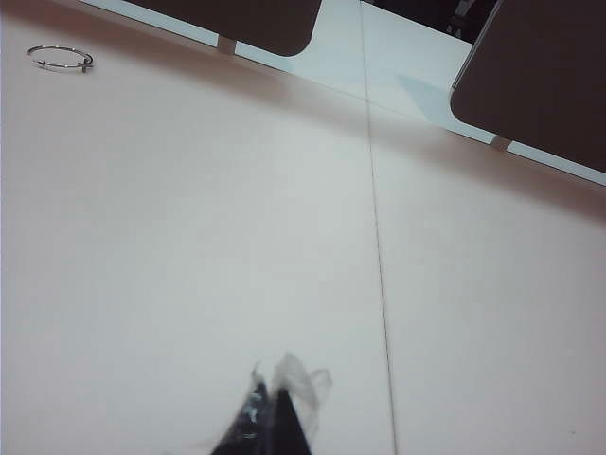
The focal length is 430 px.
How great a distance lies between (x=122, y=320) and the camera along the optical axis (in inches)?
9.03

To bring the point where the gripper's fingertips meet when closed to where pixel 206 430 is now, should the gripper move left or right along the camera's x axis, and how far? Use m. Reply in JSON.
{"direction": "left", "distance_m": 0.039}

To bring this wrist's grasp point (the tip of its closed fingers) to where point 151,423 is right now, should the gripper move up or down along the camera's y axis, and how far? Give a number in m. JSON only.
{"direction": "down", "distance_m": 0.050}

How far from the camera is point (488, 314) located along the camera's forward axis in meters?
0.328

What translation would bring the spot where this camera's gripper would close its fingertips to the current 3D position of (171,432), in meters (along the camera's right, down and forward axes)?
(-0.053, 0.054, 0.099)

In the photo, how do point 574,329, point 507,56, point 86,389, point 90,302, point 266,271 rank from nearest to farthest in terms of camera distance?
1. point 86,389
2. point 90,302
3. point 266,271
4. point 574,329
5. point 507,56

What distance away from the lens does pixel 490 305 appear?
0.338 metres

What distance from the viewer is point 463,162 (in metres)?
0.541

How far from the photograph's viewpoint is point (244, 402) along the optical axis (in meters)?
0.216

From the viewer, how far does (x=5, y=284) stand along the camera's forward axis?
224mm

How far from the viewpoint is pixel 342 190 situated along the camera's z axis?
39.9 centimetres

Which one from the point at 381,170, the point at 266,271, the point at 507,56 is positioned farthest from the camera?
the point at 507,56

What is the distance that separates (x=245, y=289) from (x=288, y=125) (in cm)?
24.7

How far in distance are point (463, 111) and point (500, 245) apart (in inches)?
9.56

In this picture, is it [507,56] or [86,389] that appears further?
[507,56]

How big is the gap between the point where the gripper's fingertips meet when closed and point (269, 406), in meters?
0.135

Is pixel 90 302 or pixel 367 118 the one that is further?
pixel 367 118

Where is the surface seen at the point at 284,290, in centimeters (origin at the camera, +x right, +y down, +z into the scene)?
(-1.7, 4.0, 28.1)

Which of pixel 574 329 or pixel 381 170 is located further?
pixel 381 170

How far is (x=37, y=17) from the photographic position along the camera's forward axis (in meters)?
0.475

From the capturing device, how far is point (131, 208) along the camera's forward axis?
0.969ft

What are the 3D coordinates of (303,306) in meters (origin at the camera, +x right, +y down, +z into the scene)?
(-0.005, 0.050, 0.276)

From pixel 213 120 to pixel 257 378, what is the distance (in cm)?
27.7

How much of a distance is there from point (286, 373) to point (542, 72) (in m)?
0.510

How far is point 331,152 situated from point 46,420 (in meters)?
0.341

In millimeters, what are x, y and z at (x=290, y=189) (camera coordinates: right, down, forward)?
(-18, -34, 374)

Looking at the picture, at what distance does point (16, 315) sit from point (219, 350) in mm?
101
